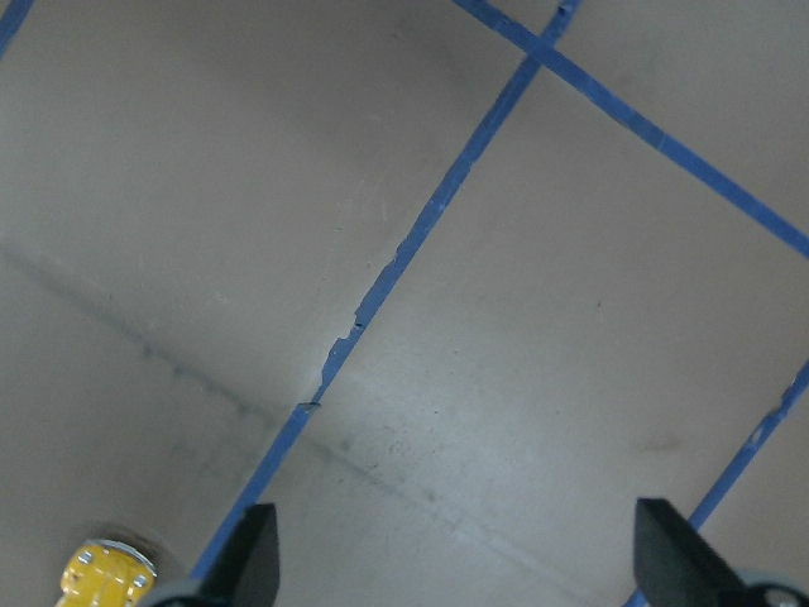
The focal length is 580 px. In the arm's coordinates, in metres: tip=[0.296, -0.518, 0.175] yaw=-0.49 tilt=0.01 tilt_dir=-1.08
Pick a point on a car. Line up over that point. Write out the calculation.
Car: pixel (108, 574)
Where the gripper would land: (427, 374)
Error right in the image ≈ -0.183 m
Error up in the image ≈ -0.108 m
Image right, in the arm's axes = (cos(yaw), sin(yaw)) = (cos(-0.49), sin(-0.49)) = (0.882, -0.471)
Image up, in the arm's axes = (-sin(yaw), cos(yaw)) = (0.471, 0.882)
Move = error right × image right + error up × image up = -0.183 × (0.882, -0.471) + (-0.108) × (0.471, 0.882) = (-0.212, -0.009) m
Goal = tip + move = (0.296, -0.518) + (-0.212, -0.009) = (0.084, -0.527) m
Distance to move = √((-0.212)² + (-0.009)²) = 0.212 m
Lined up to begin with (within 0.02 m)? 0.212 ≥ 0.02, so no
